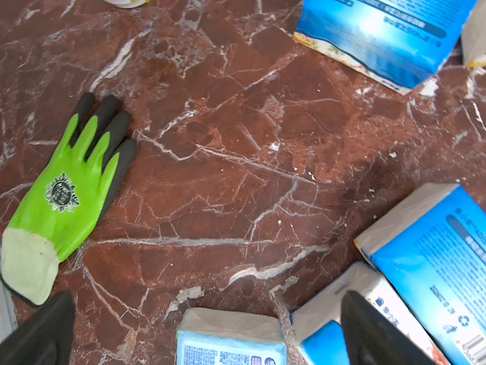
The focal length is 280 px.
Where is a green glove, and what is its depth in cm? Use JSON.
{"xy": [72, 192], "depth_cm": 33.9}
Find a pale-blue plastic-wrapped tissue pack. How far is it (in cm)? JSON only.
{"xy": [232, 352], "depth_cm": 25.2}
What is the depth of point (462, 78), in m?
0.302
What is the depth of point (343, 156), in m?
0.312
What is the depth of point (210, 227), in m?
0.326
